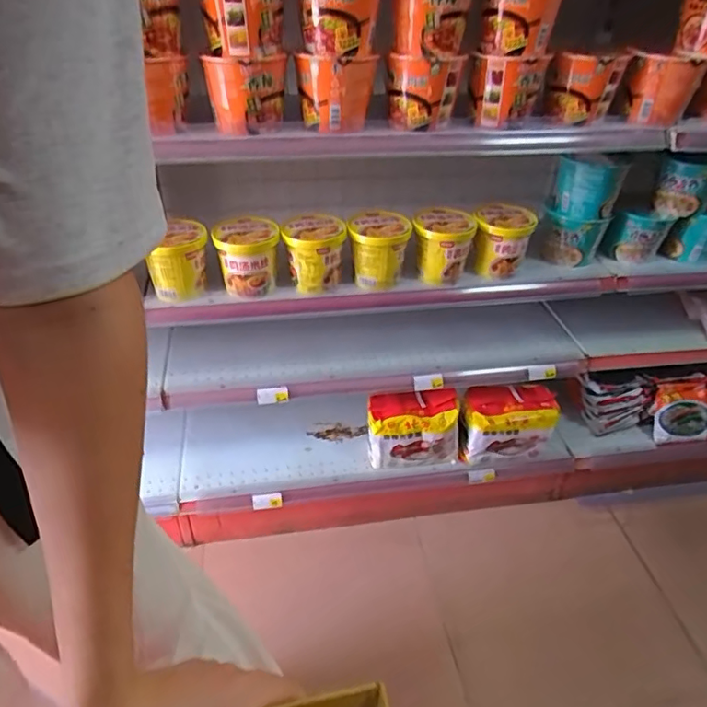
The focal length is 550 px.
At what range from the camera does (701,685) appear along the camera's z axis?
1.048 m

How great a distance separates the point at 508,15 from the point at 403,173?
1.309ft

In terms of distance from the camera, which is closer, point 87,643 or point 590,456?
point 87,643

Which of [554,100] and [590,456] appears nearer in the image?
[554,100]

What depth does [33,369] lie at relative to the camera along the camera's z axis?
0.898 ft

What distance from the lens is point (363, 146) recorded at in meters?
0.975

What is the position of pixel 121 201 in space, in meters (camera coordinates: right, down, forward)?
(-0.113, -0.075, 0.270)

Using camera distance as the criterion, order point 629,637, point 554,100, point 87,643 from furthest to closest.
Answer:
point 629,637
point 554,100
point 87,643

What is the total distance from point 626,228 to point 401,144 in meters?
0.467

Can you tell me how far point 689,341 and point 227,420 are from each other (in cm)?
106.9

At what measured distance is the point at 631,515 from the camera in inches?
51.19

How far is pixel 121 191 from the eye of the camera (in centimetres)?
26.9

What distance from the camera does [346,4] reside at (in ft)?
2.412

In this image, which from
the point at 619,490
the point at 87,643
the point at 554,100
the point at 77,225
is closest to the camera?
the point at 77,225

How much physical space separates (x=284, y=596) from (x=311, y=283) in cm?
66.5

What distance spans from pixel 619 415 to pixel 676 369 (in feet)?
0.532

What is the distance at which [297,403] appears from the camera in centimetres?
132.9

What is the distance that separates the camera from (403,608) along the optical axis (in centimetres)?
113.1

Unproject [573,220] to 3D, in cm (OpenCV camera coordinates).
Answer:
(40.6, -24.5, 101.7)

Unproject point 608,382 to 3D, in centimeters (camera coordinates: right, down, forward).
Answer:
(62.1, 7.0, 134.2)

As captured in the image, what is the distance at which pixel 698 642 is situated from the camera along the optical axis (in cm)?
109.9

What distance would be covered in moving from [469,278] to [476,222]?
0.364 ft
